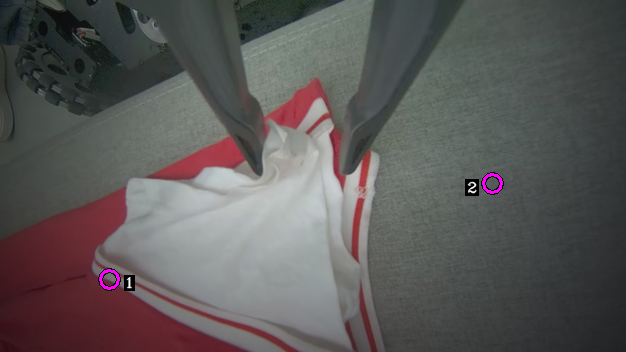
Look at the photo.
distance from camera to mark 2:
103 mm.
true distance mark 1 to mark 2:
233 mm.
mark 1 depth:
156 mm.
